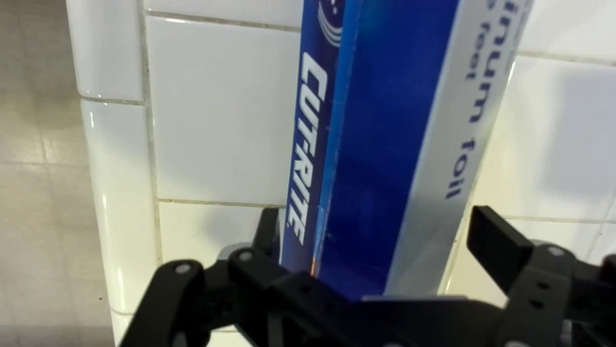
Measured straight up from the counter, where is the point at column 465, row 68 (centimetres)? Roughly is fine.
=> 10
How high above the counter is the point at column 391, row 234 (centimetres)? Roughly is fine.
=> 10
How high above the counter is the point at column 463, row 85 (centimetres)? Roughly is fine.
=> 10
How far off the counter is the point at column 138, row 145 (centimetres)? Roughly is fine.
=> 0
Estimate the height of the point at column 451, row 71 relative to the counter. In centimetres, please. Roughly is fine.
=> 10
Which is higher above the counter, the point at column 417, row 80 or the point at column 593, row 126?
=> point at column 417, row 80
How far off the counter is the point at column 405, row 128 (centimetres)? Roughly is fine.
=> 10
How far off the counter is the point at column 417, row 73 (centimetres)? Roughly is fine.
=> 10
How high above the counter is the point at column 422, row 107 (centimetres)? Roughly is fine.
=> 10
